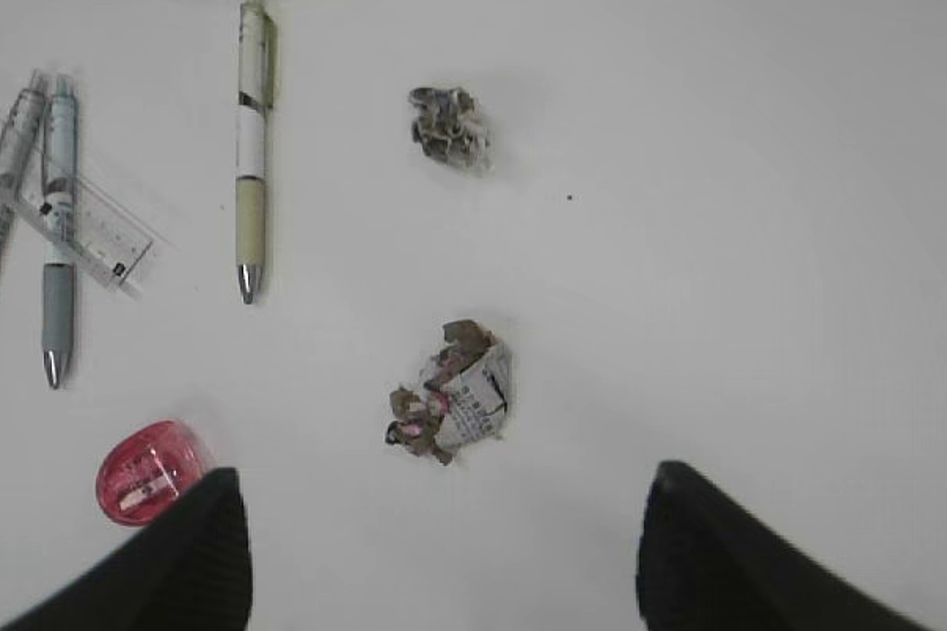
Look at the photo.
In the approach direction, what's the distance between the fingertips and the paper ball at pixel (459, 393)?
Approximately 14.9 centimetres.
Which direction and how far sideways to align the fingertips with the paper ball at pixel (459, 393)?
Right: 0.9 centimetres.
